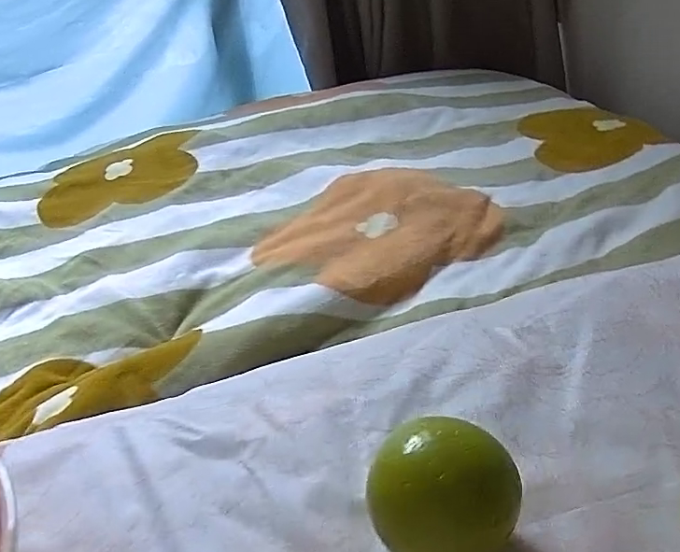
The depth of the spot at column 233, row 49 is 1510 millimetres.
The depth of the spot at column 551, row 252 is 730 millimetres.
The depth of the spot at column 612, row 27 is 1210 millimetres.
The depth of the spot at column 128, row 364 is 647 millimetres.
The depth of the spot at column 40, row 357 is 727 millimetres.
